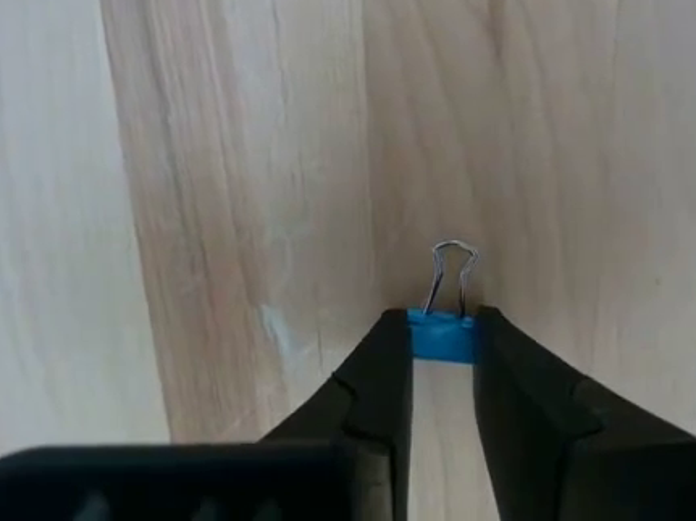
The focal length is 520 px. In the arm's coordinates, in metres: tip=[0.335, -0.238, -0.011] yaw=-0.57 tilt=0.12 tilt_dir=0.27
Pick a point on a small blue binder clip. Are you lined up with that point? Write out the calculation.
Small blue binder clip: at (441, 333)
Where the gripper would land: (433, 327)
Error right in the picture ≈ 0.001 m
Error up in the picture ≈ 0.003 m
Picture right, in the arm's axes = (cos(yaw), sin(yaw)) = (cos(-0.57), sin(-0.57)) = (0.842, -0.540)
Picture up, in the arm's axes = (-sin(yaw), cos(yaw)) = (0.540, 0.842)
Move = error right × picture right + error up × picture up = 0.001 × (0.842, -0.540) + 0.003 × (0.540, 0.842) = (0.002, 0.002) m
New position = tip + move = (0.335, -0.238) + (0.002, 0.002) = (0.337, -0.236) m
Length of the move = √(0.002² + 0.002²) = 0.003 m
Lined up (within 0.02 m)? 0.003 < 0.02, so yes
